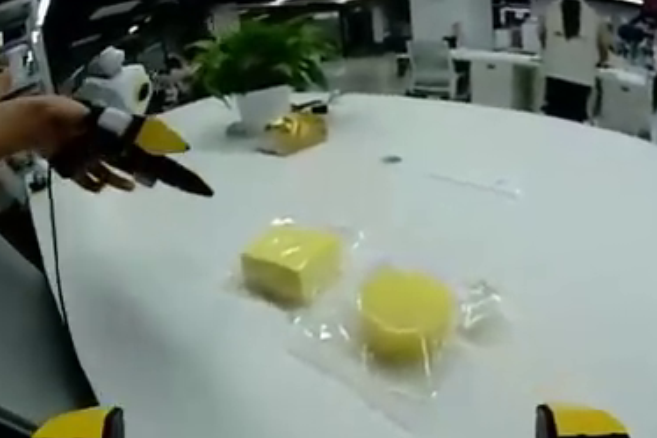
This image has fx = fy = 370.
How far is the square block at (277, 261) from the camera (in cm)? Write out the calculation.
True size ≈ 10.3 cm
Edge pixels: (241, 255), (339, 273)
Apparent size = sqrt((339 - 241)^2 + (273 - 255)^2) = 100 px
Distance from the camera = focal length * true size / apparent size = 370 * 10.3 / 100 = 38.1 cm
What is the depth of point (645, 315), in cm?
26.2
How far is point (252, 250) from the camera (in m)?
0.381
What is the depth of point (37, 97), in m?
0.272
